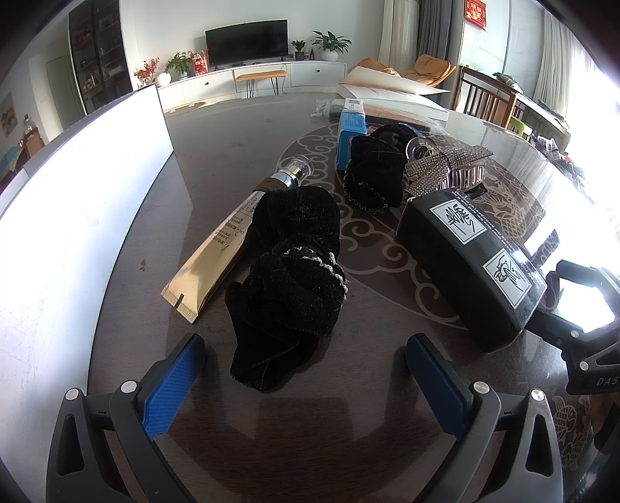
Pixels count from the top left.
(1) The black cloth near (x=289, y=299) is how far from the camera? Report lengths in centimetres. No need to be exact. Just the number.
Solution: 9
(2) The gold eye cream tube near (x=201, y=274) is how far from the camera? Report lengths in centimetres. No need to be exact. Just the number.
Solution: 13
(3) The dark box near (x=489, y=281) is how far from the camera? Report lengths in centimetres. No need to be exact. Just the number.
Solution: 9
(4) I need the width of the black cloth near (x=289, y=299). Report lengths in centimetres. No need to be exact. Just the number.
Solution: 4
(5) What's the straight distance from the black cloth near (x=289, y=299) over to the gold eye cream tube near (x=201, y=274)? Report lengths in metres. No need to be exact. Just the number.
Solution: 0.07
